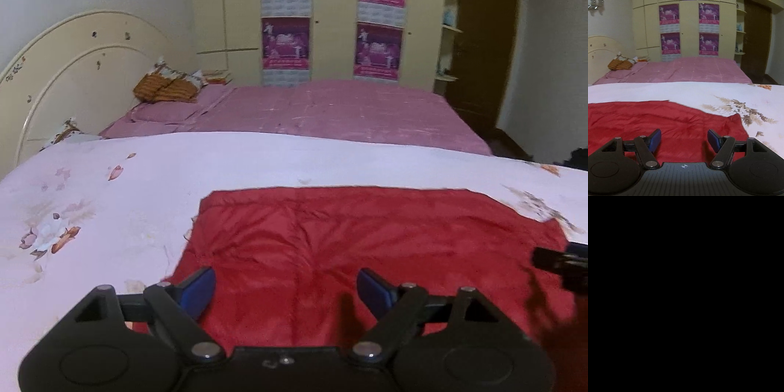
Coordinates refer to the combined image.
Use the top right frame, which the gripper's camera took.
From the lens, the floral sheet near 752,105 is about 0.28 metres away.
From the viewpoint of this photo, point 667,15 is 1.67 metres away.
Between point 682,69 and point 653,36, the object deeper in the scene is point 653,36.
